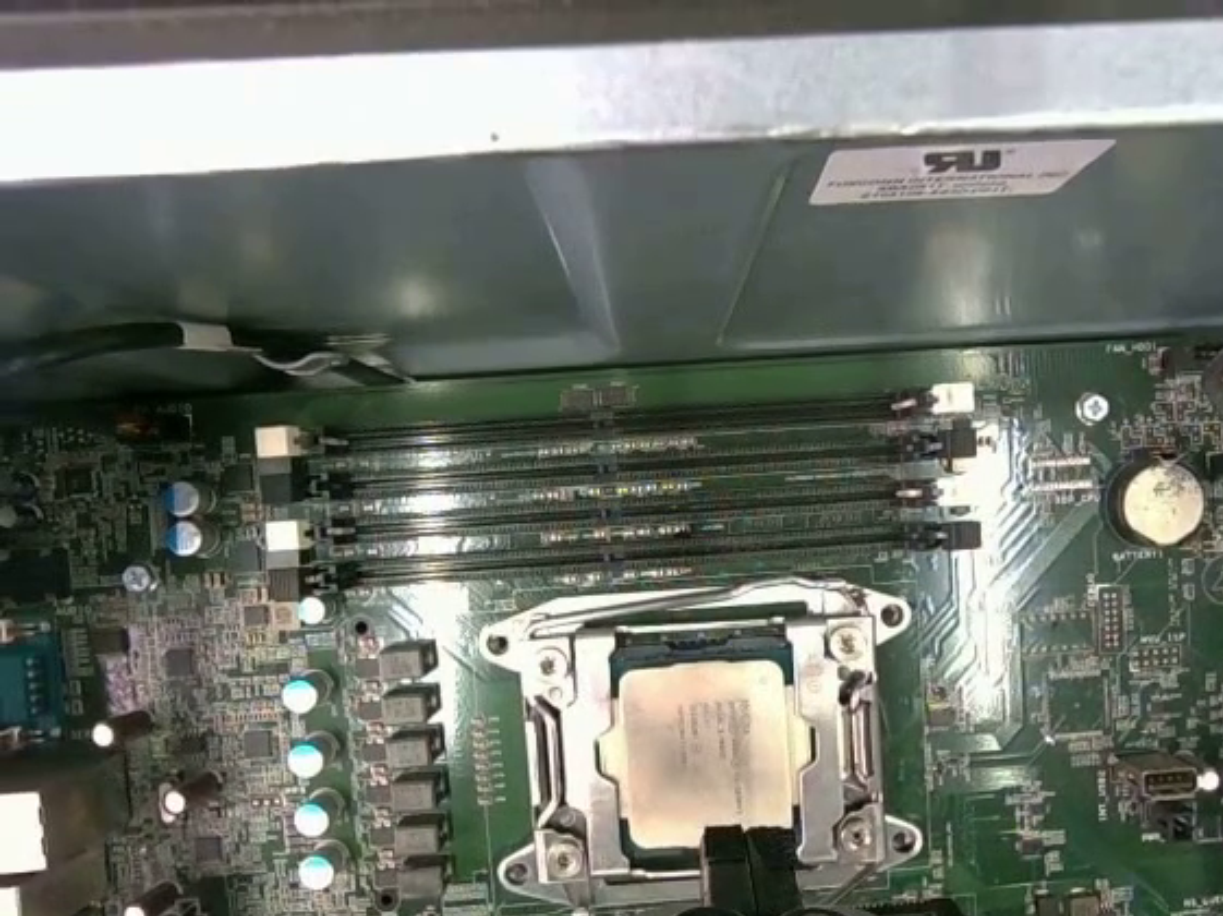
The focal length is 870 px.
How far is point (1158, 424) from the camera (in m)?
0.21
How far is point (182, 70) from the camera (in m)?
0.05
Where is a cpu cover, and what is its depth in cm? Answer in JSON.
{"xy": [840, 751], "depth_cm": 20.3}
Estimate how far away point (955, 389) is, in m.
0.19
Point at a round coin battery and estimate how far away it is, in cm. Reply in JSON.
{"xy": [1154, 500], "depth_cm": 20.4}
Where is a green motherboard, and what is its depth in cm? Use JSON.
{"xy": [1049, 655], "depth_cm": 21.1}
